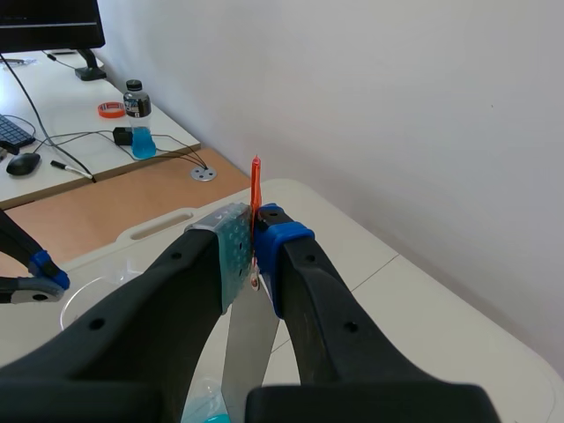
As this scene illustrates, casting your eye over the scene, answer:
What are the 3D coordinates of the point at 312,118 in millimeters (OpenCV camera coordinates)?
(57, -205, 779)

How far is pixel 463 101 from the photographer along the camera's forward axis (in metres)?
0.535

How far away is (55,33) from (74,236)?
0.801 metres

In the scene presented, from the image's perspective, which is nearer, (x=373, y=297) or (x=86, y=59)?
(x=373, y=297)

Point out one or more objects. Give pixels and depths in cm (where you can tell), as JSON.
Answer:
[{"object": "flat grey rectangular metal plate", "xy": [246, 349]}, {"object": "thin orange handle", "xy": [256, 188]}, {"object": "small round grey metal disc", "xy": [203, 173], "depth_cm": 104.0}]

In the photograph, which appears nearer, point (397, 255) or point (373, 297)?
point (373, 297)

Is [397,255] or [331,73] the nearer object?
[397,255]

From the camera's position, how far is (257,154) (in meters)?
0.981

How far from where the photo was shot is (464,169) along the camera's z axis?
0.576 meters

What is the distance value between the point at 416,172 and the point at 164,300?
63.4 centimetres

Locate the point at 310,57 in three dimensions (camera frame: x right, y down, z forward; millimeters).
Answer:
(49, -317, 717)

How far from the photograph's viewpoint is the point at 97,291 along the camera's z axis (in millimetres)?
361

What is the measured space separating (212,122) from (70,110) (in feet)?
1.801

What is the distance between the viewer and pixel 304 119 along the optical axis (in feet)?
2.621

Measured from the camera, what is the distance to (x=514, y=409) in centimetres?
39.7

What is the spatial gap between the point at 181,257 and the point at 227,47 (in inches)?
36.46

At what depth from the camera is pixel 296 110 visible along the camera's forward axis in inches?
31.70

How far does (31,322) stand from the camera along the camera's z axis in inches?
15.80
